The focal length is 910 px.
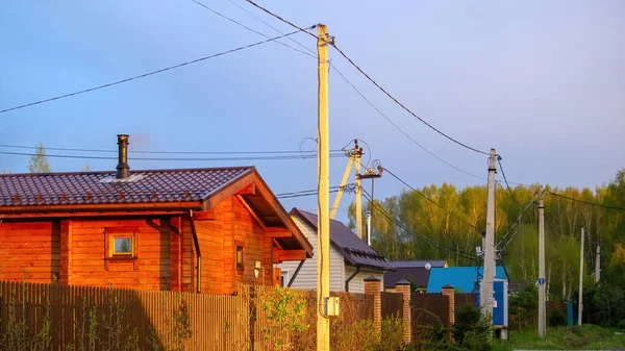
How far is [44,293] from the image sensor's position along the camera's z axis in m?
9.91

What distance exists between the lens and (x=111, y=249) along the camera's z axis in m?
19.4

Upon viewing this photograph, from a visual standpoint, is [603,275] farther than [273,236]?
Yes

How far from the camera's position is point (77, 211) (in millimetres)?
18641

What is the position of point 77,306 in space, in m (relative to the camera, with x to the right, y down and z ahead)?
(-2.69, 1.51, 10.48)

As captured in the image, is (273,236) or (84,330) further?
(273,236)

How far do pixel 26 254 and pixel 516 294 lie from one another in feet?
113

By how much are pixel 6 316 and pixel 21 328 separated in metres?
0.24

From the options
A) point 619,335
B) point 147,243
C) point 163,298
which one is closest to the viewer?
point 163,298

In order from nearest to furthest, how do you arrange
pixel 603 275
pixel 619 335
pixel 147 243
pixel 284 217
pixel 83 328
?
pixel 83 328, pixel 147 243, pixel 284 217, pixel 619 335, pixel 603 275

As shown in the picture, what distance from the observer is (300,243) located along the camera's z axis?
2516cm

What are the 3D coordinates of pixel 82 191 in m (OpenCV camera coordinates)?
(-4.92, 0.33, 19.55)

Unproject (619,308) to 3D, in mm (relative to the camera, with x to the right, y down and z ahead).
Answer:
(19040, 8275, 56688)

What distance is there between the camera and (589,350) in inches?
1337

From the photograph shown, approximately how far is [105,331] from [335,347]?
319 inches

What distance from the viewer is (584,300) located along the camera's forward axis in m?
58.9

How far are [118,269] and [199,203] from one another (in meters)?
2.68

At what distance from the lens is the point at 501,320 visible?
3772 cm

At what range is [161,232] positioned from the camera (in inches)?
763

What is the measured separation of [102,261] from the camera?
761 inches

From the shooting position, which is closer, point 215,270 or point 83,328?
point 83,328

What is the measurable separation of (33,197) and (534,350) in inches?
796

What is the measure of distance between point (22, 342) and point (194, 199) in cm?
883
